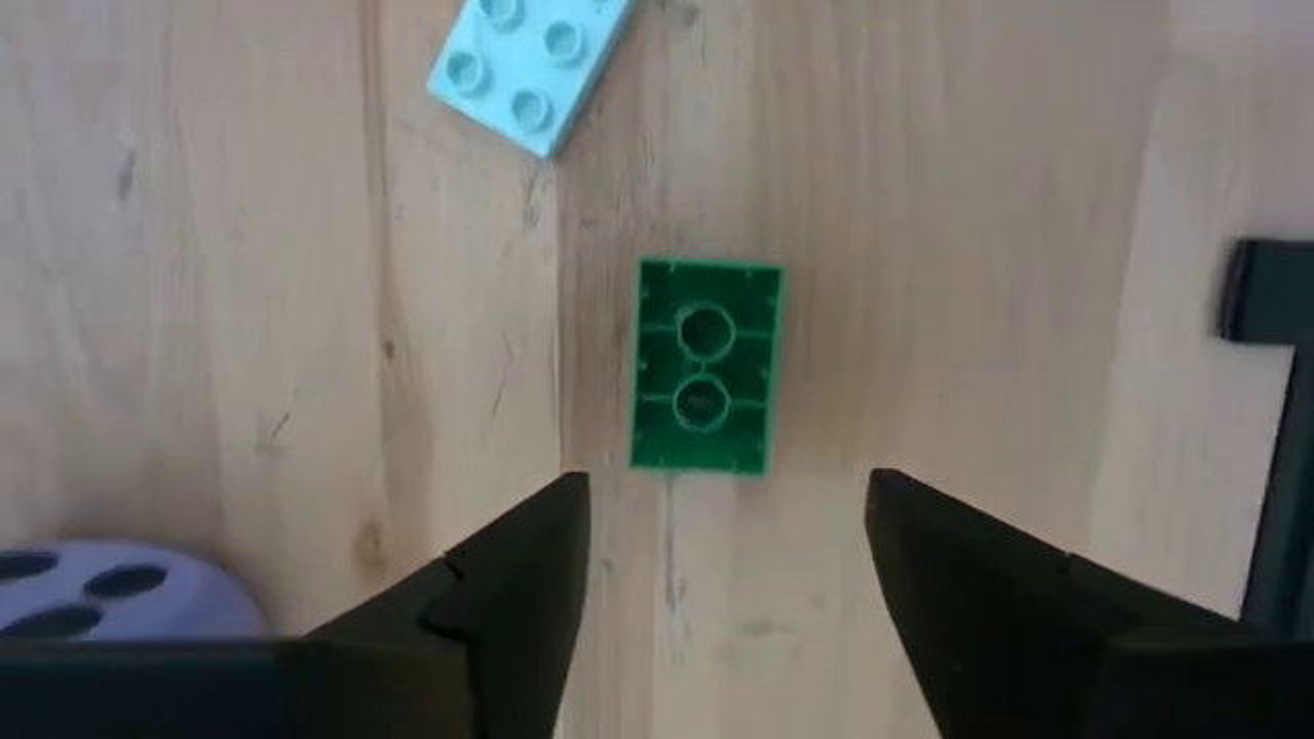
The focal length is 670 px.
Does the green brick at (709, 298) measure wider than 20 mm? Format: JSON

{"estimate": true}

How far should the green brick at (709, 298) move left/right, up/down and forward/back, in the camera's frame, to reach where the blue brick at (522, 60) is? Use mm. Use signs: + is left and down and forward. Format: JSON

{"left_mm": 41, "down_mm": -53, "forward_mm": 2}

